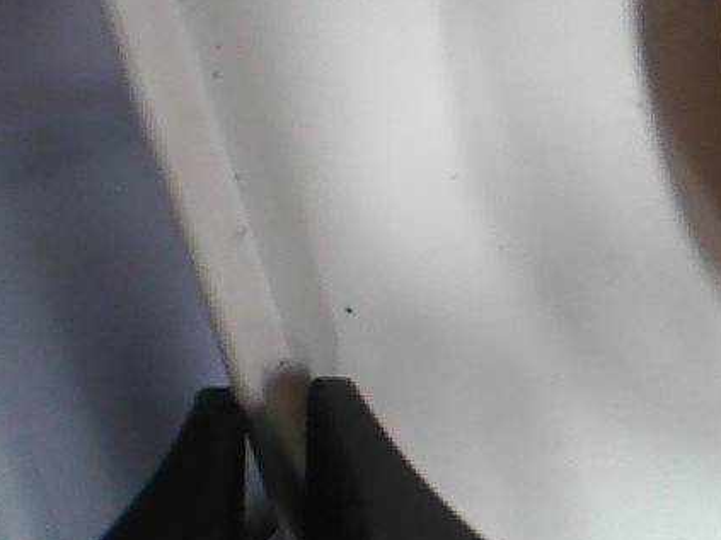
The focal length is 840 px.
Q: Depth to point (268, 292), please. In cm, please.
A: About 13.2 cm from the camera.
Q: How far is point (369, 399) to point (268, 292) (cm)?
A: Estimated: 2.4 cm.
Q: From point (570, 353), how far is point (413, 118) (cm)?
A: Roughly 4.9 cm.
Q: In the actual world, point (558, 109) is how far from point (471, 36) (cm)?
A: They're about 1.8 cm apart.
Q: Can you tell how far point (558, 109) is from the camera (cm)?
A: It's roughly 13.7 cm from the lens.
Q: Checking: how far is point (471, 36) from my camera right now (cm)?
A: Around 13.3 cm.
